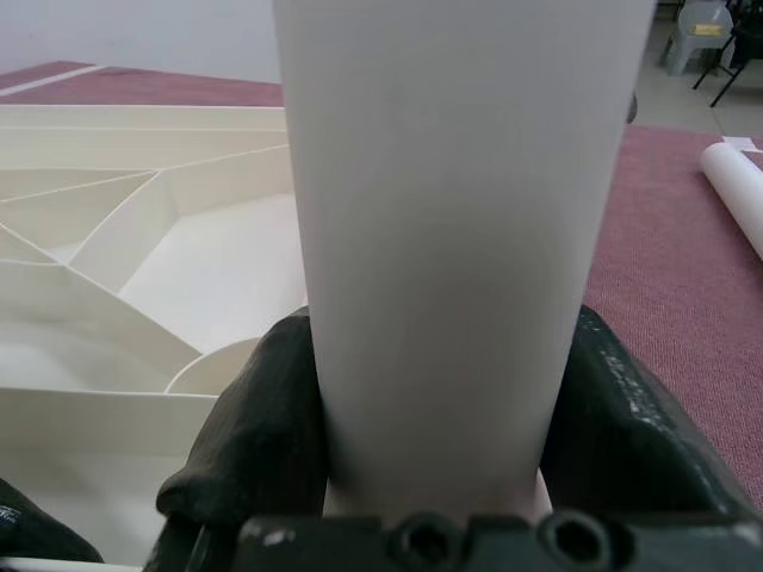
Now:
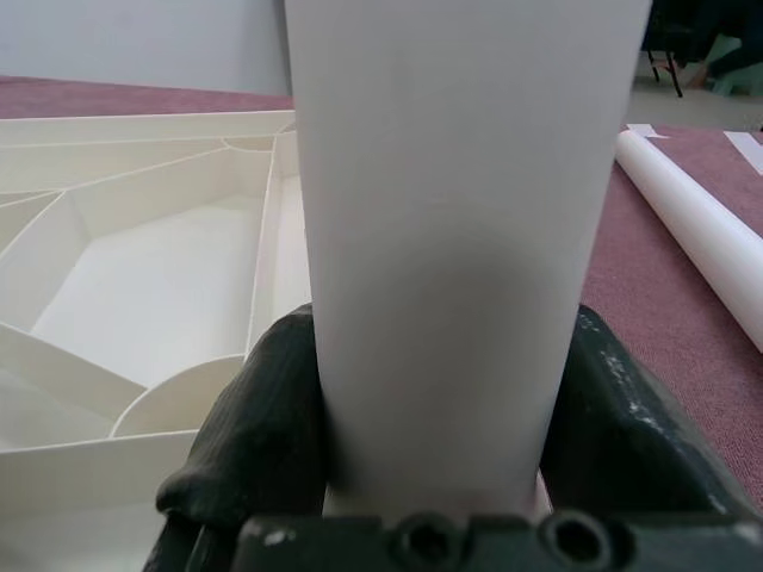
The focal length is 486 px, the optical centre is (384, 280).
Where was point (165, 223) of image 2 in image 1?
[244, 207]
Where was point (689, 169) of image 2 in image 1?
out of view
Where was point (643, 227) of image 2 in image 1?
[725, 245]
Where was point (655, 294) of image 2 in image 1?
[729, 316]
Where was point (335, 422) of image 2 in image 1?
on the gripper
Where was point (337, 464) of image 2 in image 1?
on the gripper
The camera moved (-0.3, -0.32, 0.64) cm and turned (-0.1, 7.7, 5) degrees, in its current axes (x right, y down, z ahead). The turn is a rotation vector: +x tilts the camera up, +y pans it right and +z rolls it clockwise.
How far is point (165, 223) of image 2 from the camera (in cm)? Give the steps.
Match in image 1: (244, 207)
Lens distortion: small
Corrected for the turn = (244, 207) rotated by (0.1, -7.7, -5) degrees = (164, 218)
Parallax in y = 218 - 223 = -5 px, too small to triangulate
Depth by eye ~ 26.5 cm
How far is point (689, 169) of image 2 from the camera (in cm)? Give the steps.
Match in image 1: out of view, so can't triangulate
Depth by eye ~ 35.3 cm
